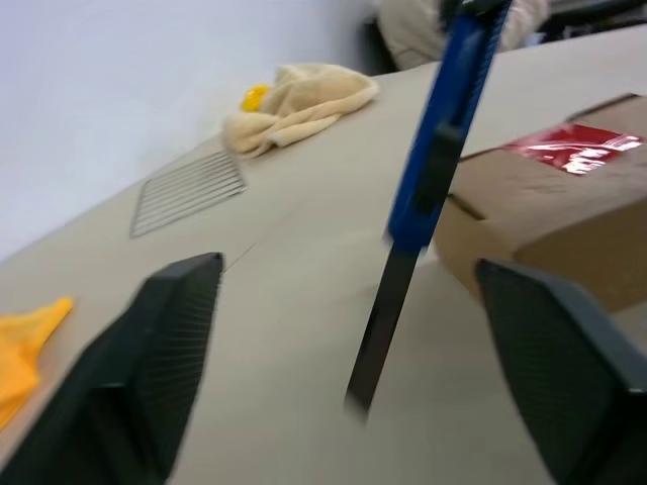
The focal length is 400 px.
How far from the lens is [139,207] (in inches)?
23.61

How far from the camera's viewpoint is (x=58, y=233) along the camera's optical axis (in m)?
0.63

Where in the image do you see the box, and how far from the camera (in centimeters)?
(546,213), 16.8 centimeters

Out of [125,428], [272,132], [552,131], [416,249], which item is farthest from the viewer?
[272,132]

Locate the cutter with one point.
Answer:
[435, 172]

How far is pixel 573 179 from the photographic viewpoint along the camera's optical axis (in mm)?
186

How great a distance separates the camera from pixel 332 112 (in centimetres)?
63.5

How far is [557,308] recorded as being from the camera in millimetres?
70

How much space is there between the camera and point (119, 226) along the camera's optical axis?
1.851 feet

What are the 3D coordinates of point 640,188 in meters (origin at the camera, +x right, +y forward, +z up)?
(0.131, 0.162, 0.024)

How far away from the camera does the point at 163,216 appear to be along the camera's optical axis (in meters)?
0.53

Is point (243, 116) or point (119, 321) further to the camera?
point (243, 116)

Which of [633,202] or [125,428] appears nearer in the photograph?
[125,428]

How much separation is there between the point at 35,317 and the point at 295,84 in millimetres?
487

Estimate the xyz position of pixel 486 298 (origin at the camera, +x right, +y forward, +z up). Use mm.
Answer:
(42, 101, -13)

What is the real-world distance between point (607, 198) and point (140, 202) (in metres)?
0.60

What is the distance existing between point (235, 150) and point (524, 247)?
549 millimetres

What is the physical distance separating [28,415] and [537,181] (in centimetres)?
34.1

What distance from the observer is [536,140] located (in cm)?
23.1
